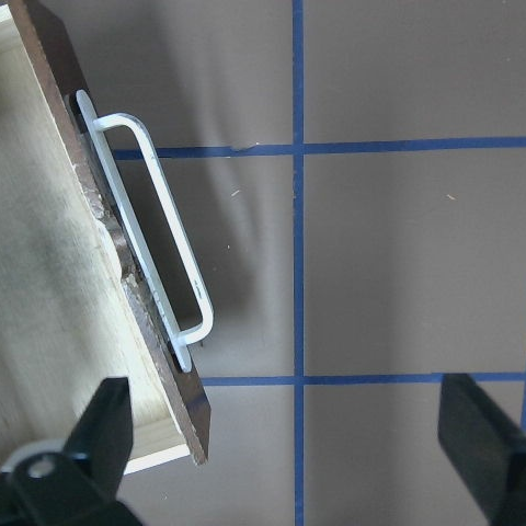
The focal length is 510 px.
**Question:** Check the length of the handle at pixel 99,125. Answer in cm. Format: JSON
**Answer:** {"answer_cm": 16.3}

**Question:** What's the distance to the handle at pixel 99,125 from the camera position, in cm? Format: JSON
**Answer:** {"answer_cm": 32.9}

